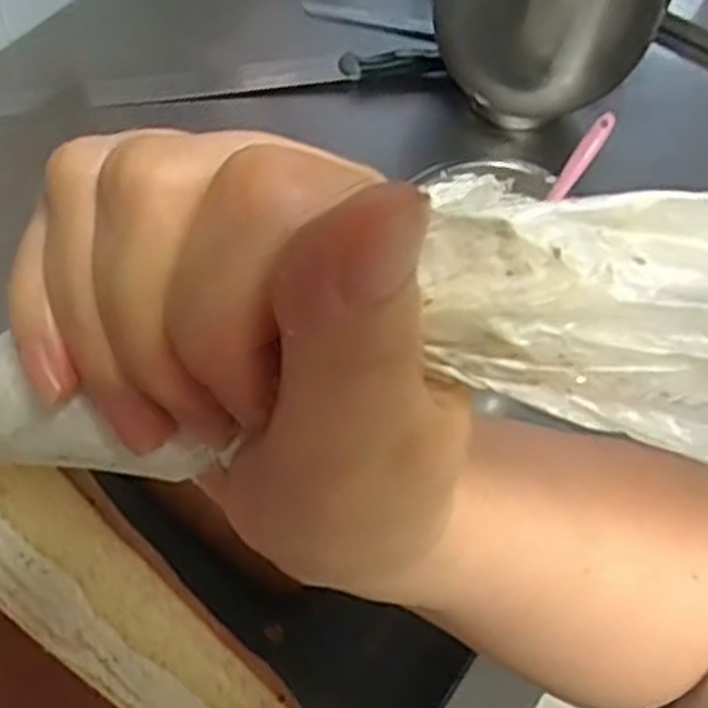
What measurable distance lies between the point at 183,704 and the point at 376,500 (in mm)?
153

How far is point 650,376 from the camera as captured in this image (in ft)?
0.49

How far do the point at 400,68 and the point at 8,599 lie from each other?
2.871 ft

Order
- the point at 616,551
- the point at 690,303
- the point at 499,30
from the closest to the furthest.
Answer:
the point at 690,303 < the point at 616,551 < the point at 499,30

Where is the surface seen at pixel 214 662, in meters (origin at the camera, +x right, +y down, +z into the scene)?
(-0.044, 0.097, 0.280)

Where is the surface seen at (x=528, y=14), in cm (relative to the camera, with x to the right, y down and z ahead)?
(15.9, -31.2, 86.9)

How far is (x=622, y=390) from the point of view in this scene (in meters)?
0.15

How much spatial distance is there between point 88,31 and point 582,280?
105.7cm

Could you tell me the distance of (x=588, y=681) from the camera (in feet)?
0.96

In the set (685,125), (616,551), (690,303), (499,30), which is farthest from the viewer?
(685,125)

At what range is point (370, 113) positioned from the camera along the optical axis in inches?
40.68

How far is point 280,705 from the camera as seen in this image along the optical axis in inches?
11.66

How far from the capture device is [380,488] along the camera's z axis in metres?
0.16

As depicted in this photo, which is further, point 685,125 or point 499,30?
point 685,125

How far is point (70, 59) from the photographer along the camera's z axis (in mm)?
1065

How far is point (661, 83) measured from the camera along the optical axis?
1335 millimetres

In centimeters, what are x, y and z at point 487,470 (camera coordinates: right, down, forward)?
(3.2, 2.8, 22.2)

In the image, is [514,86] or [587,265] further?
[514,86]

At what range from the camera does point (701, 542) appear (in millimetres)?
285

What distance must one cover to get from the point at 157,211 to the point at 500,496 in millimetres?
124

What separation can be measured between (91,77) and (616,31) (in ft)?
1.99

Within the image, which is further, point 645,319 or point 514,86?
point 514,86

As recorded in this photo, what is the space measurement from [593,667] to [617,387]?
0.546ft
